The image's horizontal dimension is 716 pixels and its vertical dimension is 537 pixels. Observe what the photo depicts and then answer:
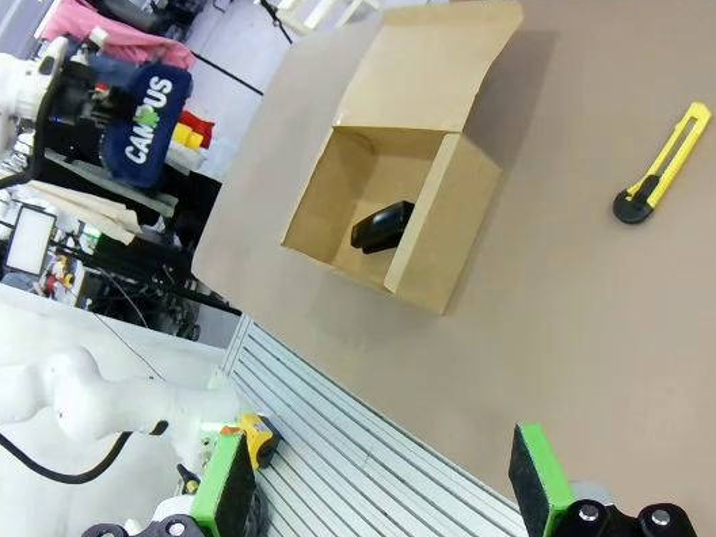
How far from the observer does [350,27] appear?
914mm

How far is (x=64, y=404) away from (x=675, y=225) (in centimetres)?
96.2

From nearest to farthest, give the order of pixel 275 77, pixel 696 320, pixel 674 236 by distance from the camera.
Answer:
pixel 696 320
pixel 674 236
pixel 275 77

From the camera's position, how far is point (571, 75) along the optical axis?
505mm

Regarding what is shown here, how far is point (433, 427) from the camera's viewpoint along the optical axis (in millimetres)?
500

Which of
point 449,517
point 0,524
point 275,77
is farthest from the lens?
point 0,524

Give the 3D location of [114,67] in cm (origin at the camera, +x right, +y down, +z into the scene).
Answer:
(-93.6, -78.5, 163.0)

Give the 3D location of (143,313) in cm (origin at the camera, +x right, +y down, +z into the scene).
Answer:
(-160.7, 32.2, 343.0)

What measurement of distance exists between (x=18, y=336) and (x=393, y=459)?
1622 millimetres

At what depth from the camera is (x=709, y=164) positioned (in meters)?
0.36

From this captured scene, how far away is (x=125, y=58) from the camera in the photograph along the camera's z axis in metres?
1.78

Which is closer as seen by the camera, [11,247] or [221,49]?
[11,247]

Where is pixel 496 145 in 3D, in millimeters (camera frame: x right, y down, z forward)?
(163, -147, 556)

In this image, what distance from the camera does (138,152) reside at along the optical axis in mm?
694

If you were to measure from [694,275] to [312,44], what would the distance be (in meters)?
0.91

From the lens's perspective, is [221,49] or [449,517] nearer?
[449,517]

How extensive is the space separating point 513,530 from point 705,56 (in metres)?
0.58

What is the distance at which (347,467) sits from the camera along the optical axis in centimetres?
74.1

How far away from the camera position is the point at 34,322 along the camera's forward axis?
63.77 inches

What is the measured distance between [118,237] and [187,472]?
121.6 centimetres

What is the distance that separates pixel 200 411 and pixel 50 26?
173.3 cm

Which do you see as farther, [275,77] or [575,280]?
[275,77]

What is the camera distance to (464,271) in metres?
0.54
